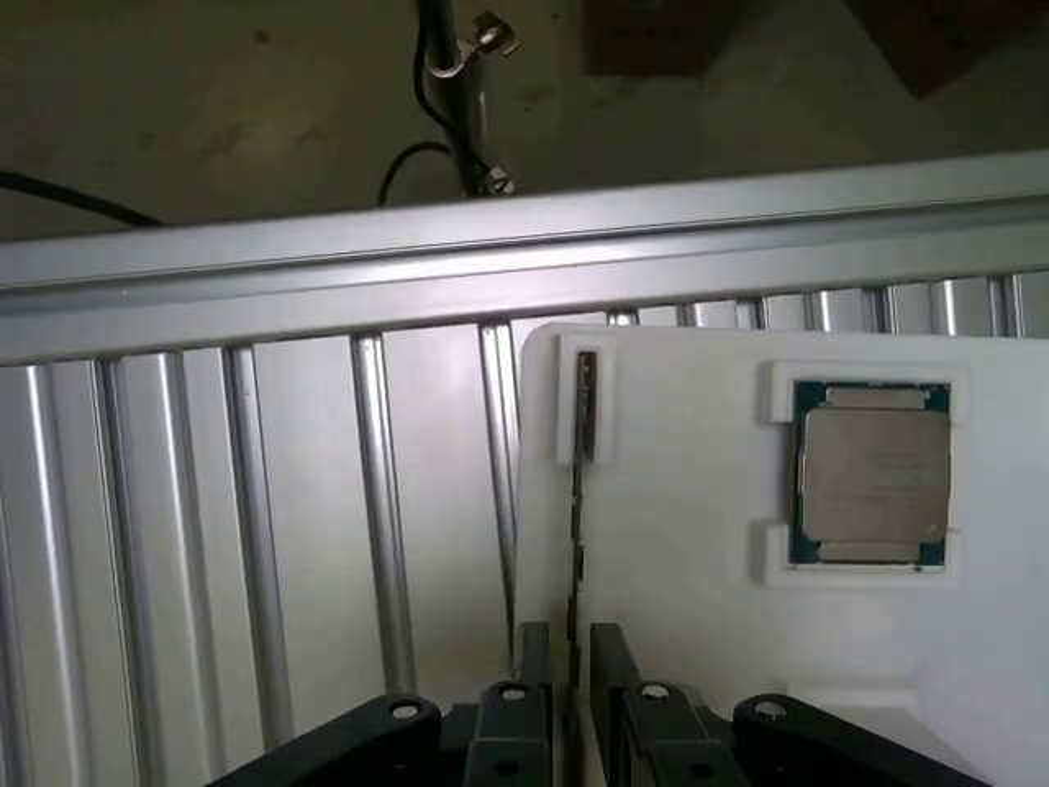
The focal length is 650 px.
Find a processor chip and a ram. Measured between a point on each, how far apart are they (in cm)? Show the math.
Processor chip: at (869, 473), depth ≈ 18.0 cm
Ram: at (574, 525), depth ≈ 19.1 cm
Difference across the image ≈ 8.4 cm
Depth difference = 19.1 − 18.0 = 1.1 cm
Distance = √(difference across the image² + depth difference²) = √(8.4² + 1.1²) = 8.5 cm
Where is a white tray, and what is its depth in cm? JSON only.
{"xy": [689, 559], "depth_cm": 19.2}
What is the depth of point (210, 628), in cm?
19.8
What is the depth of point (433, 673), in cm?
19.9
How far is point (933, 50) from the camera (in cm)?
100.5
